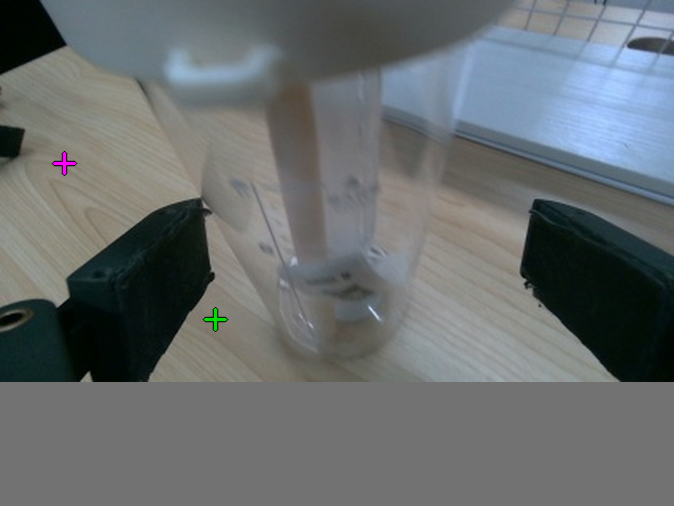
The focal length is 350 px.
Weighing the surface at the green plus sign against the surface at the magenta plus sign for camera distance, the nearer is the surface at the green plus sign.
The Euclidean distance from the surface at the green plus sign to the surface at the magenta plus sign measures 0.19 m.
